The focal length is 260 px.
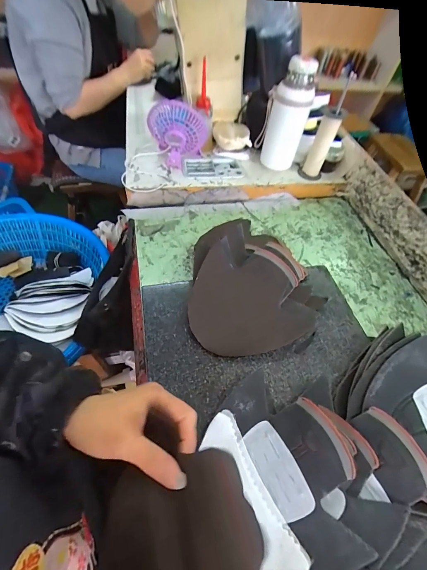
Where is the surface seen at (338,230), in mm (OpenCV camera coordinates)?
(285, -125, 602)

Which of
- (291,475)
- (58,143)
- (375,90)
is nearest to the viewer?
(291,475)

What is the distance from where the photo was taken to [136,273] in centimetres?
49.0

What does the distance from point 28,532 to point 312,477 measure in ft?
0.84

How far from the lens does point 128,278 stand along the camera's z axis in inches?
19.55

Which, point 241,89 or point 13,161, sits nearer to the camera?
point 241,89

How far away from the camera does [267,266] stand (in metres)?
0.42

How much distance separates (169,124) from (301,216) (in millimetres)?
357

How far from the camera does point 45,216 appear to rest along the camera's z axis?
0.76 meters

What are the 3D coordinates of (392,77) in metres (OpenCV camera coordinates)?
(1.120, -1.296, 1.655)

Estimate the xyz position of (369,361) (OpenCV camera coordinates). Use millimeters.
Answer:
(205, 101, 349)

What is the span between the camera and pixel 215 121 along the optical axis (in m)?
0.66

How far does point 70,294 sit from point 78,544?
0.51 m

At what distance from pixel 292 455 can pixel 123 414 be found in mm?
194

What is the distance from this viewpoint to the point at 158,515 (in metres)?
0.20

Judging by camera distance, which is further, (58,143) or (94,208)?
(94,208)

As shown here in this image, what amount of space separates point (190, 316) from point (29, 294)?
44.2 centimetres

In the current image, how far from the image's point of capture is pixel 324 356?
1.278 ft

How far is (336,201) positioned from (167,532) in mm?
701

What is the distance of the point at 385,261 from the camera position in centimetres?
56.0

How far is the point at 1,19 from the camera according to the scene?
0.94 metres

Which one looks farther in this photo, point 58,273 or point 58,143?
point 58,143

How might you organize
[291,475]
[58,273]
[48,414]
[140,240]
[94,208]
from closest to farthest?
[48,414] < [291,475] < [140,240] < [58,273] < [94,208]
